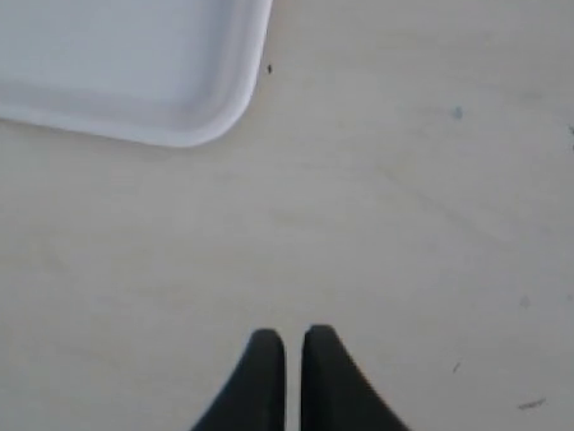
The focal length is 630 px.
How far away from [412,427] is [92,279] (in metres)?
0.143

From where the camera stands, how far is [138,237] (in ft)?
0.869

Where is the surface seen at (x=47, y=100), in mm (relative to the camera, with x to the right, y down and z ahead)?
(-105, -51, 278)

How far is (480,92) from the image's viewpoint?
231mm

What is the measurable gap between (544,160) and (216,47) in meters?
0.135

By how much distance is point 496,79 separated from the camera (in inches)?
9.05

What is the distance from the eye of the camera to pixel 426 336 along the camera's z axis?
231mm

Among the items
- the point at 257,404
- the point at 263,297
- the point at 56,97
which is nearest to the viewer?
the point at 257,404

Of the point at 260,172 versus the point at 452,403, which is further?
the point at 260,172

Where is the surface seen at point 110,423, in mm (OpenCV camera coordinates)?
(-73, 86, 263)

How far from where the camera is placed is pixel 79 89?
0.275 m

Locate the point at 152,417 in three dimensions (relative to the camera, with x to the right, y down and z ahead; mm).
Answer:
(-55, 82, 258)

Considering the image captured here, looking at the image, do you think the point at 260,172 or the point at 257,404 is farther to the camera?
the point at 260,172

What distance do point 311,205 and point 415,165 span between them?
4.2cm

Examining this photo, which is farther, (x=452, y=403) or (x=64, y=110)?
(x=64, y=110)

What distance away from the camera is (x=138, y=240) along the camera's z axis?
0.869 feet

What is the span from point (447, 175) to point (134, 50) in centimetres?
14.1

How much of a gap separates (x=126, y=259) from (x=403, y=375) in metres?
0.122

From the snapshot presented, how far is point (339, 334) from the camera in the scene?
239 millimetres

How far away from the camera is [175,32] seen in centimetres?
26.5

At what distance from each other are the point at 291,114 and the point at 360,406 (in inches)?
6.93

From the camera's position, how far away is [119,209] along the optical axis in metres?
0.268

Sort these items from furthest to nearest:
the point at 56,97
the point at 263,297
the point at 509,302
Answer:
the point at 56,97 > the point at 263,297 > the point at 509,302
